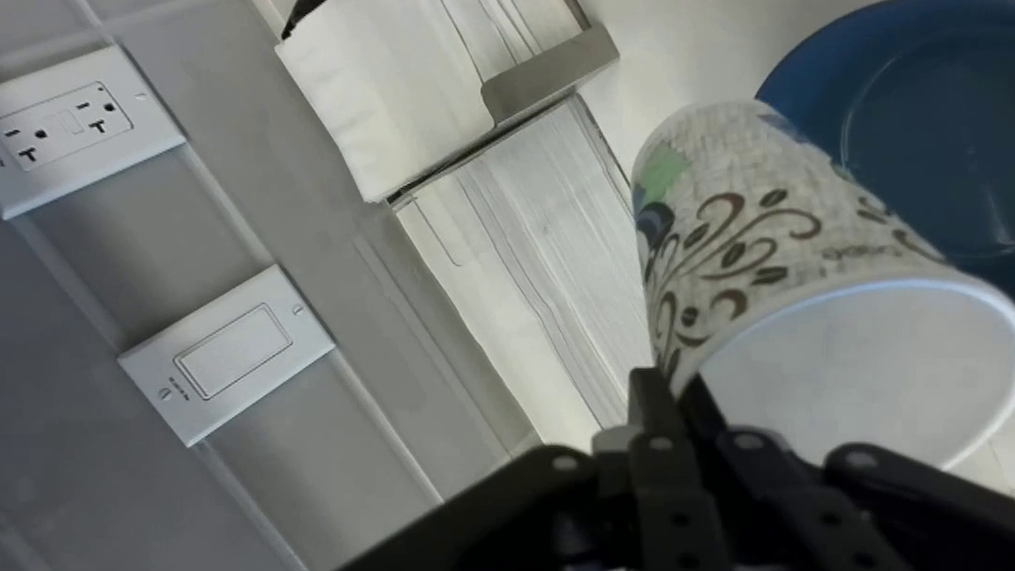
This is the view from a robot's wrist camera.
(1) What's the actual width across the light switch at pixel <242, 345>?
Solution: 7.0 cm.
(2) Distance, the light switch at pixel <242, 345> to the cup at pixel <848, 342>?
Solution: 40.3 cm.
(3) nearer the camera? the light switch at pixel <242, 345> or the cup
Solution: The cup.
